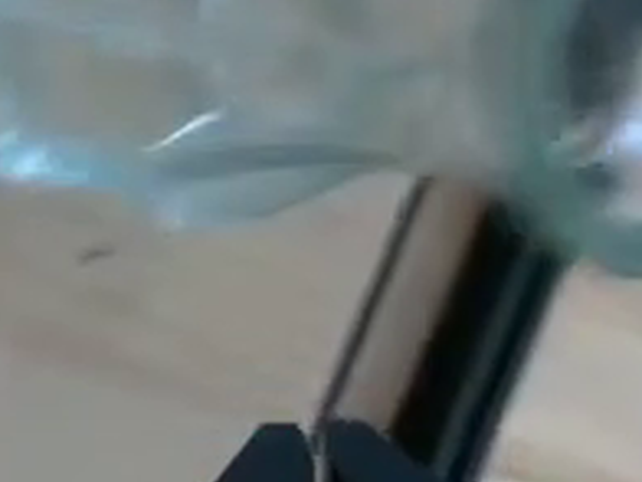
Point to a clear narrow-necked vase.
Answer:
[358, 57]

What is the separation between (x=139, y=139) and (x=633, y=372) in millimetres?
210

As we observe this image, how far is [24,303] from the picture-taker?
195mm

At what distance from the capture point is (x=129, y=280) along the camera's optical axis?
0.20 metres

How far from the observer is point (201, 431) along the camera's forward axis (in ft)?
0.72

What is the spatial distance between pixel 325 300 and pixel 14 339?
0.224 ft

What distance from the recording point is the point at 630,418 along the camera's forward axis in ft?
1.17

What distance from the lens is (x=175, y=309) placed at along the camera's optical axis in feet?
0.69

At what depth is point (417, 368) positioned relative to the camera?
0.30 meters

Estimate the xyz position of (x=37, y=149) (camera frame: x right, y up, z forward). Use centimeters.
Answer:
(-5.2, 1.7, 19.1)

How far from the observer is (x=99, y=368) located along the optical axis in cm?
20.5

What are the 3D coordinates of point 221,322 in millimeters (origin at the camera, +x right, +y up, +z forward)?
(-21, -17, 218)

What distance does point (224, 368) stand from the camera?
0.22 meters
